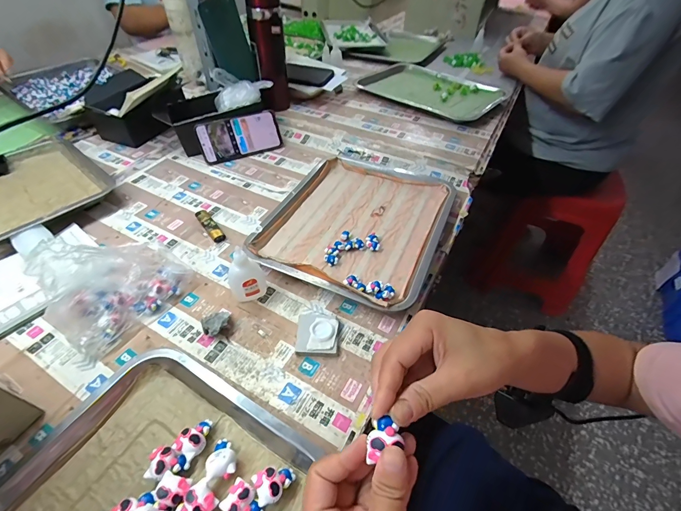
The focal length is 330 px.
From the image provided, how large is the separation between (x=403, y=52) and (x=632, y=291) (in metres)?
1.205

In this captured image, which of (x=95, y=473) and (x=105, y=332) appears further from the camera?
(x=105, y=332)

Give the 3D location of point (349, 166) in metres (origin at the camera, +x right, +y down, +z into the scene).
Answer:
(0.017, -0.175, 0.645)

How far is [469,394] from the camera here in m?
0.234

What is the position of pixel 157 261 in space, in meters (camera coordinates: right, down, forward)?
(-0.238, 0.007, 0.428)

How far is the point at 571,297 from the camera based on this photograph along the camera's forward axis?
46.19 inches

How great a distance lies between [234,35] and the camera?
0.692 m

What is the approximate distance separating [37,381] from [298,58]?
0.819m

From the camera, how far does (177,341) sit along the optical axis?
39.8 cm

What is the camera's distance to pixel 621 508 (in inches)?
32.89

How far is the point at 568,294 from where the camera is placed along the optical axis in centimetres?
117.3

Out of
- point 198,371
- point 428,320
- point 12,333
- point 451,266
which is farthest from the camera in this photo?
point 451,266

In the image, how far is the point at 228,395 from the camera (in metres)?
0.334

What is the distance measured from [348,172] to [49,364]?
0.523 meters

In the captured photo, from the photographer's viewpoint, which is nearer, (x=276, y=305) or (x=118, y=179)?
(x=276, y=305)

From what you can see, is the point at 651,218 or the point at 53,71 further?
the point at 651,218

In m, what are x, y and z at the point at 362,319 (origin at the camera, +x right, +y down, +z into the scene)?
(0.028, 0.083, 0.425)

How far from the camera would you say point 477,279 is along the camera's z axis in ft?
4.113

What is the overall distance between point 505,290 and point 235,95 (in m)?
1.102

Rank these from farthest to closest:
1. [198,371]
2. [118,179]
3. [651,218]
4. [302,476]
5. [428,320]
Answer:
[651,218]
[118,179]
[198,371]
[302,476]
[428,320]

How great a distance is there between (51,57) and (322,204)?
1.873 meters

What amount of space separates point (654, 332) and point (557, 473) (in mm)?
635

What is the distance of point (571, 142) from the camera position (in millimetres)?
817
